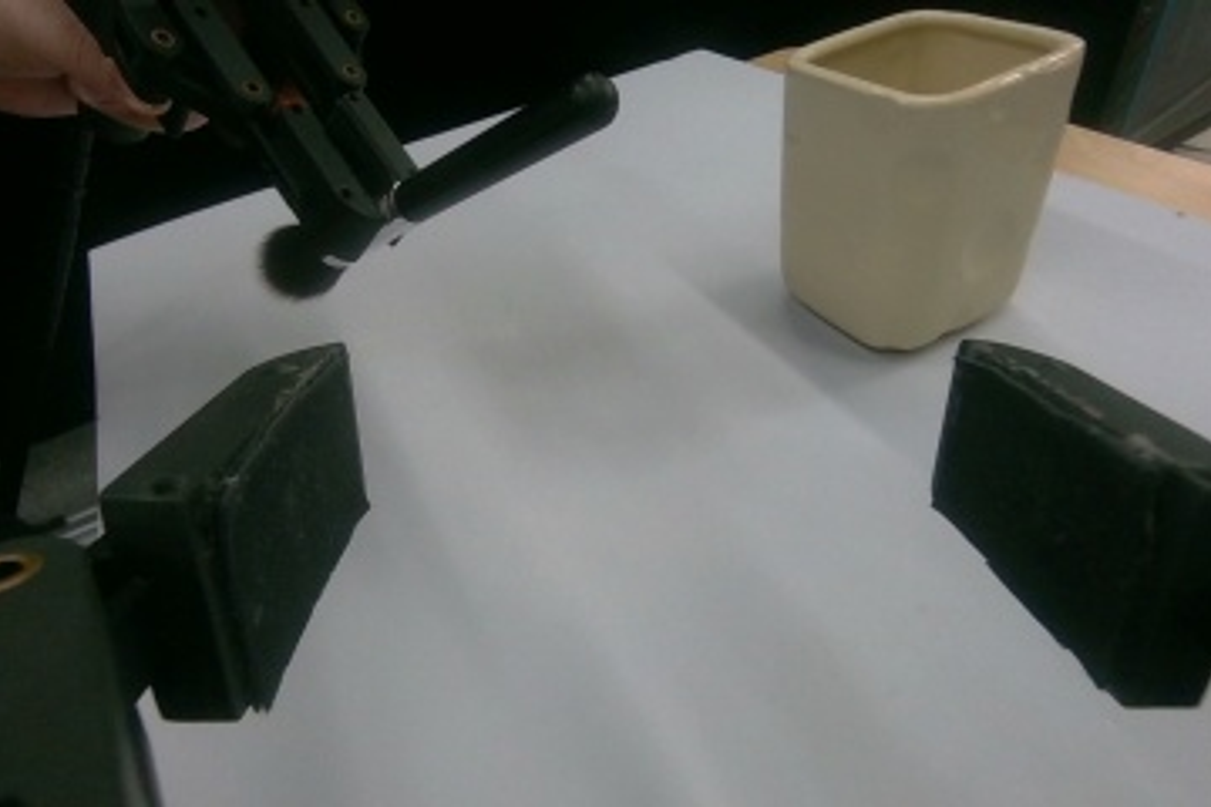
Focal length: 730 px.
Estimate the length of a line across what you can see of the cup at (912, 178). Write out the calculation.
True size ≈ 9.9 cm
Edges: (780, 154), (1042, 203)
Size in the image = √((1042 - 780)² + (203 - 154)²) = 267 px
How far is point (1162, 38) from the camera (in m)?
1.38
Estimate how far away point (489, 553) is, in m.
0.26
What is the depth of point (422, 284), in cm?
40.1
